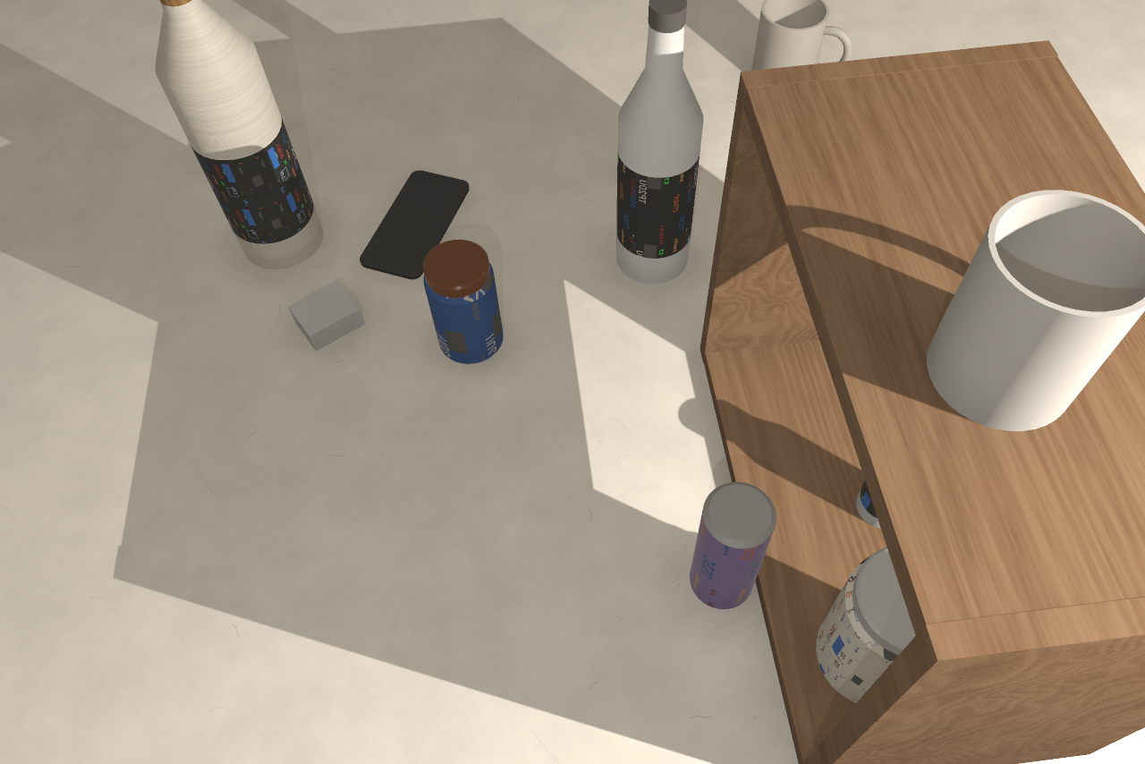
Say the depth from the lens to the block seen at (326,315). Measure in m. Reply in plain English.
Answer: Somewhere near 0.912m.
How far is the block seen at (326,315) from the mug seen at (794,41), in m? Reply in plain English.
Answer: 0.607m or so.
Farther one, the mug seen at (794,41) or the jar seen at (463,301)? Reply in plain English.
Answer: It would be the mug.
